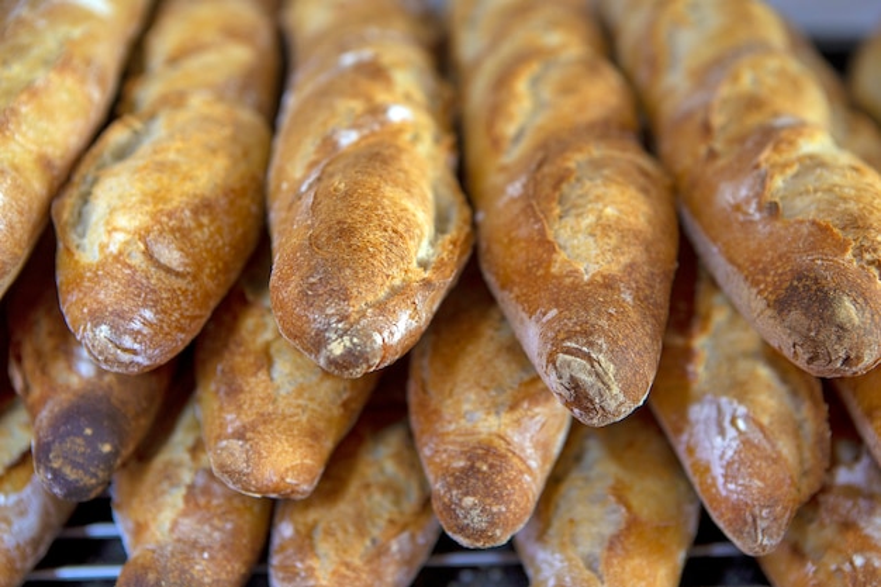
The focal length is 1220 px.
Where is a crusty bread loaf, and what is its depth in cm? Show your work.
Position in the image: (736, 415)
Edges: (683, 247), (781, 537)
Size in pixels = √((781 - 683)² + (537 - 247)²) = 306 px
Physical size ≈ 11.5 cm
Depth = focal length · physical size / size in pixels = 1220 · 11.5 / 306 = 45.8 cm
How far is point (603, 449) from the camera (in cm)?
48.5
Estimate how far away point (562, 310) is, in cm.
42.5
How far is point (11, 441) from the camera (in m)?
0.480
